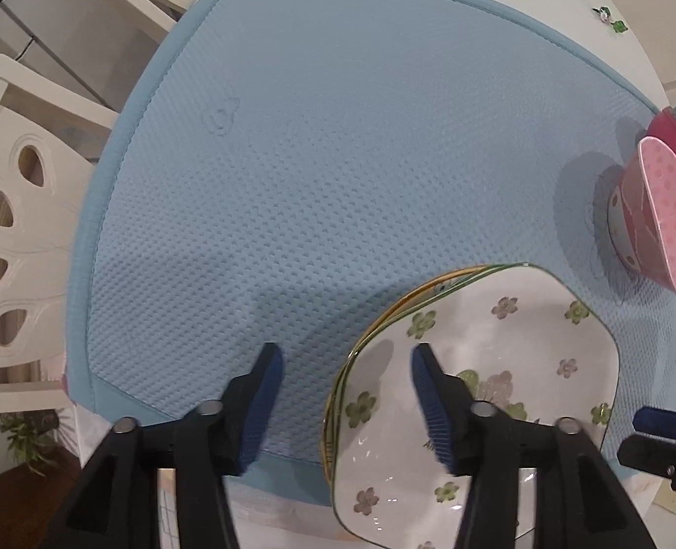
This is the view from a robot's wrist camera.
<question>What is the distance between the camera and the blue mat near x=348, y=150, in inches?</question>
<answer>About 6.7 in.</answer>
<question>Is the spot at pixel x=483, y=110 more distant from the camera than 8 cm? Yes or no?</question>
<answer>yes</answer>
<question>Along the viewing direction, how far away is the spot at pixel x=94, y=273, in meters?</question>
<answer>I'd estimate 0.158 m.</answer>
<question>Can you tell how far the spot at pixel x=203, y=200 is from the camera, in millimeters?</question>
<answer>Looks like 165 mm.</answer>
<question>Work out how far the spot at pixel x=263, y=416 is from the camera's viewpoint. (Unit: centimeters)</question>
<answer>The camera is 8.8 cm from the spot at pixel x=263, y=416.</answer>
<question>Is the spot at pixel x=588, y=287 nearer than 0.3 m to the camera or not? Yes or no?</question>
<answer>yes</answer>
